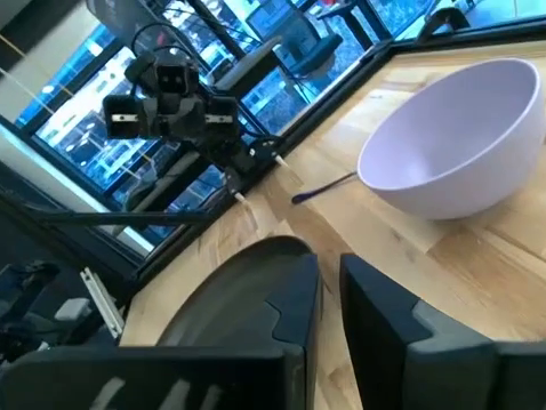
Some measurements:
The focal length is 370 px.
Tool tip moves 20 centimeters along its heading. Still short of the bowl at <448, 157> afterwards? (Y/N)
Y
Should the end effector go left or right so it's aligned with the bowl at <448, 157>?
right
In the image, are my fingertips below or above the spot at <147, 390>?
above
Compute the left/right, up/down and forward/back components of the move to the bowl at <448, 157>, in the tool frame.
right: 13.5 centimeters; down: 2.7 centimeters; forward: 25.6 centimeters
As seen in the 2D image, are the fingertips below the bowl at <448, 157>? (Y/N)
Y
